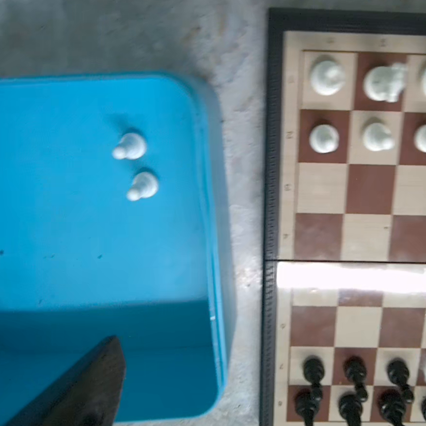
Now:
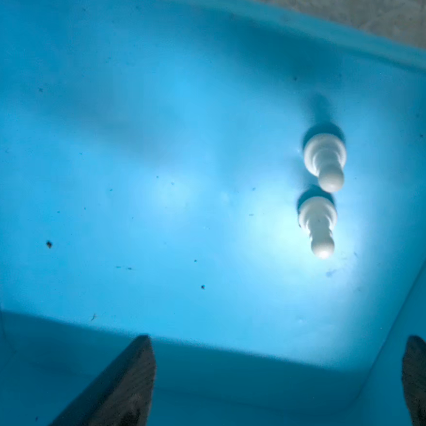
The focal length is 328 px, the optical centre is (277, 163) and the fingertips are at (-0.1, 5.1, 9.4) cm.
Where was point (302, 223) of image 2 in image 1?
[138, 193]
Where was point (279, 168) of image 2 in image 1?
[114, 161]
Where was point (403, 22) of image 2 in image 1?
[148, 63]
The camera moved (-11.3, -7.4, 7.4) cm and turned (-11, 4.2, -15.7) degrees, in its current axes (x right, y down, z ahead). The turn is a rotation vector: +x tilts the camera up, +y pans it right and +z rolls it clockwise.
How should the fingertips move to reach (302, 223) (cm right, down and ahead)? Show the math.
Match in image 1: (138, 193)
Lens distortion: small
With the camera's turn undone = (138, 193) rotated by (11, -4.2, 15.7) degrees = (113, 86)
Shift in x = 113 - 302 = -189 px
Pixels from centre = 113 - 277 = -164 px
Depth = (focal length · move right - pixels from centre · move ahead) / shift = (328 · (-11.3) - (-164) · 7.4) / (-189) = (-3706.4 - (-1213.6)) / (-189) = -2492.8 / (-189) = 13.2 cm
Right of the camera = (x - centre x) · depth / focal length = (302 - 277) · 13.2 / 328 = 1.0 cm
Down from the camera = (y - centre y) · depth / focal length = (223 - 163) · 13.2 / 328 = 2.4 cm
From the fingertips = (right, down, depth) - fingertips = (1.0, 2.4, 13.2) - (-0.1, 5.1, 9.4) = (1.1, -2.7, 3.8) cm
Is that point where the fingertips would close? no
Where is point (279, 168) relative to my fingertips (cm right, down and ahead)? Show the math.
Match in image 1: (114, 161)
Lens distortion: small
With the camera's turn undone = (114, 161) rotated by (11, -4.2, 15.7) degrees = (93, 45)
Shift in x = 93 - 279 = -186 px
Pixels from centre = 93 - 277 = -184 px
Depth = (focal length · move right - pixels from centre · move ahead) / shift = (328 · (-11.3) - (-184) · 7.4) / (-186) = (-3706.4 - (-1361.6)) / (-186) = -2344.8 / (-186) = 12.6 cm
Right of the camera = (x - centre x) · depth / focal length = (279 - 277) · 12.6 / 328 = 0.1 cm
Down from the camera = (y - centre y) · depth / focal length = (168 - 163) · 12.6 / 328 = 0.2 cm
From the fingertips = (right, down, depth) - fingertips = (0.1, 0.2, 12.6) - (-0.1, 5.1, 9.4) = (0.2, -4.9, 3.2) cm
Is that point where the fingertips would close? no
